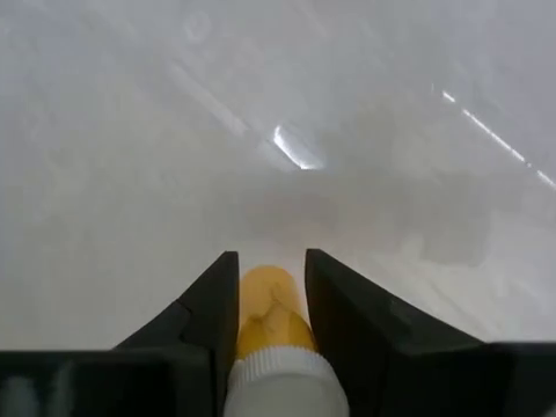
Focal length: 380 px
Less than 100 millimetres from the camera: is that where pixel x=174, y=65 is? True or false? False
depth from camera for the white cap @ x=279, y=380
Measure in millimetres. 66 millimetres
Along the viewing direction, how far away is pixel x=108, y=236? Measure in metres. 0.19 metres
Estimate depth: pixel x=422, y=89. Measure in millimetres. 147 millimetres
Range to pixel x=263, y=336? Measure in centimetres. 8 centimetres
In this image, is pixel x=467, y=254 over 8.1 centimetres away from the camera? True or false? True
